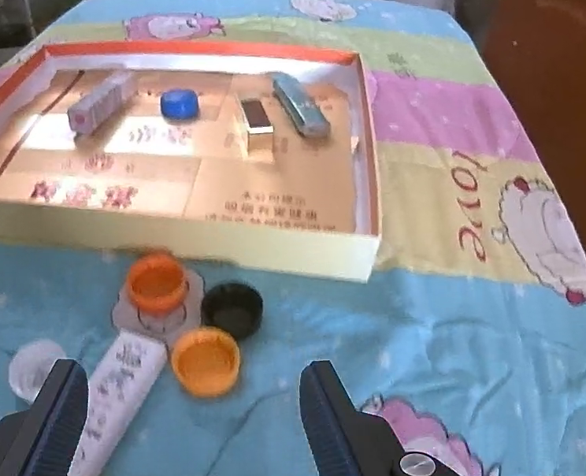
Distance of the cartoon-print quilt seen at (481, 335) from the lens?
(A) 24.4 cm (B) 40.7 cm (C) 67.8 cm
(A) 24.4 cm
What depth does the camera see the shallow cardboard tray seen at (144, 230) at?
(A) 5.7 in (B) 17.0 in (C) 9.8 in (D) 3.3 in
(C) 9.8 in
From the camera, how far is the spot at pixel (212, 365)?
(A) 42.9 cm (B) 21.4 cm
(B) 21.4 cm
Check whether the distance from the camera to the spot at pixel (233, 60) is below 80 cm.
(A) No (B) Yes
(B) Yes
